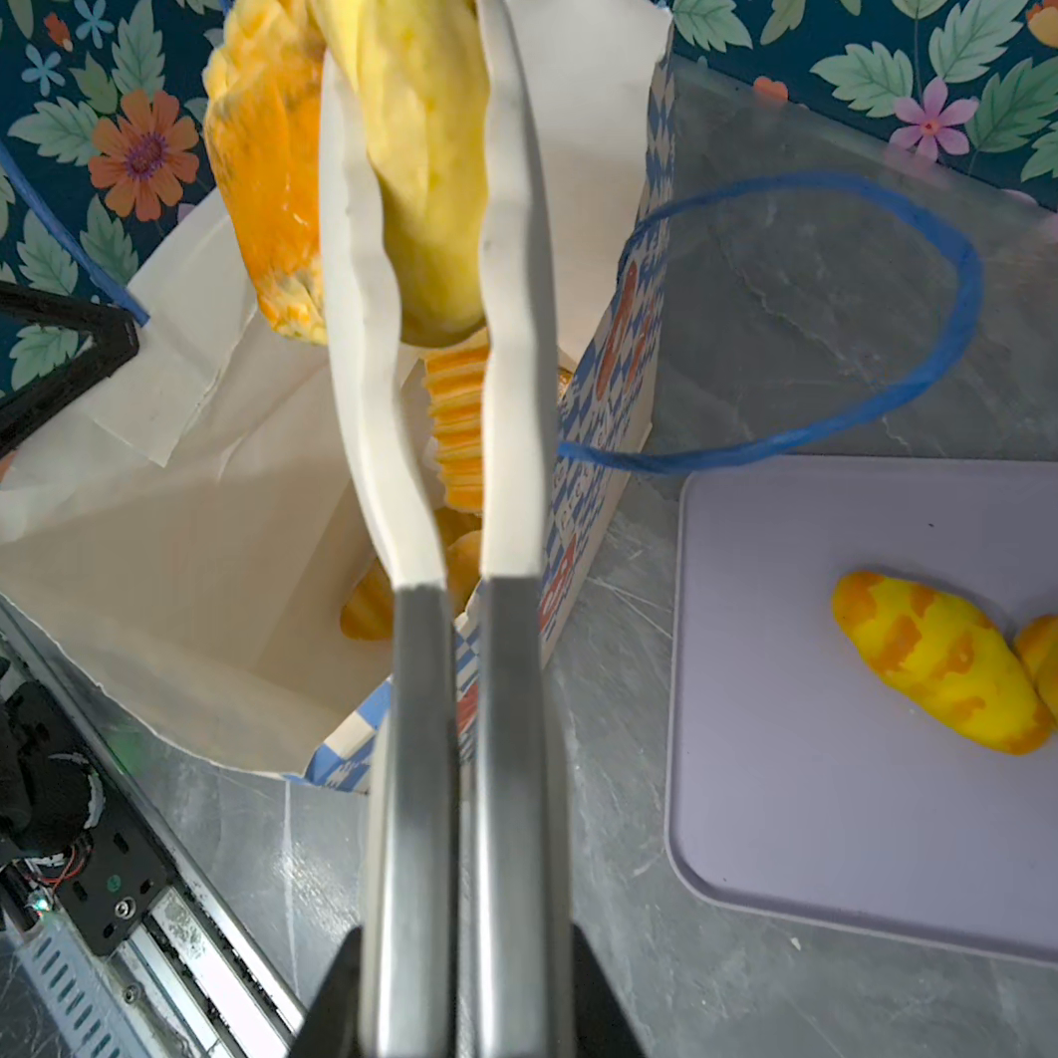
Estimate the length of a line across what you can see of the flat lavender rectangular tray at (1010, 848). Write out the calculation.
True size ≈ 27.6 cm
Opposite edges: (1017, 956), (1033, 462)
Size in pixels = √((1033 − 1017)² + (956 − 462)²) = 494 px
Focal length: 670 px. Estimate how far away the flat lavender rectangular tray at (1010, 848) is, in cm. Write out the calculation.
Depth = focal length × true size / size in pixels = 670 × 27.6 / 494 = 37.4 cm
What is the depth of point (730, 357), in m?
0.497
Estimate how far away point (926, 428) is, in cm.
45.1
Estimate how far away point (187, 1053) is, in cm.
42.5
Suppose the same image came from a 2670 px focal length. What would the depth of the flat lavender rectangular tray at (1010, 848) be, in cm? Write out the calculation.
Depth = focal length × true size / size in pixels = 2670 × 27.6 / 494 = 149.2 cm
